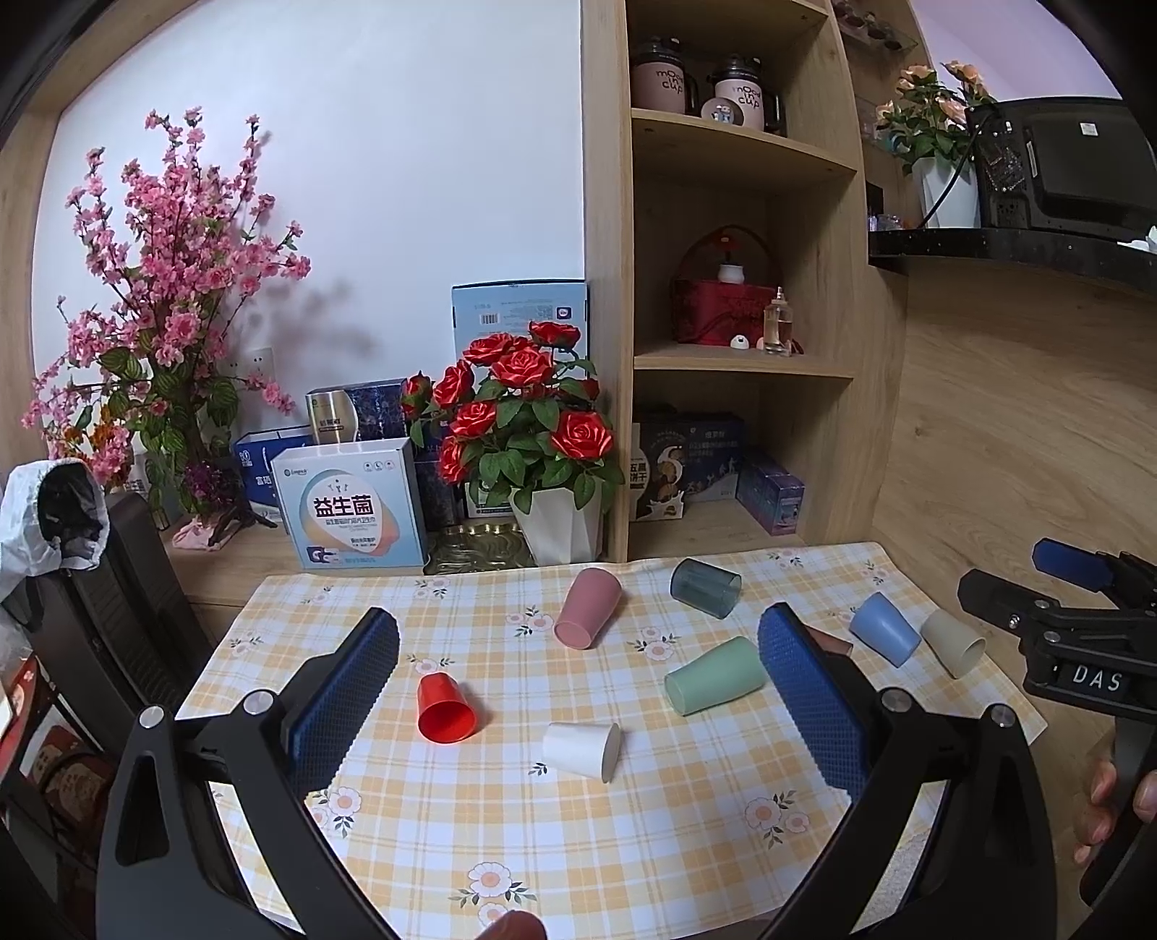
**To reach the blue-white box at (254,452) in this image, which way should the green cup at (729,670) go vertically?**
Up.

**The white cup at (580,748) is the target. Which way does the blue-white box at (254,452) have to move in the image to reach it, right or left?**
Right.

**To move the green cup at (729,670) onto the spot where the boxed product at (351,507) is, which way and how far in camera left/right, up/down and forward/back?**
583 mm left; 167 mm up; 289 mm forward.

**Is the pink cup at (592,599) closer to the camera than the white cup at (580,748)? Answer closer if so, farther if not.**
Farther.

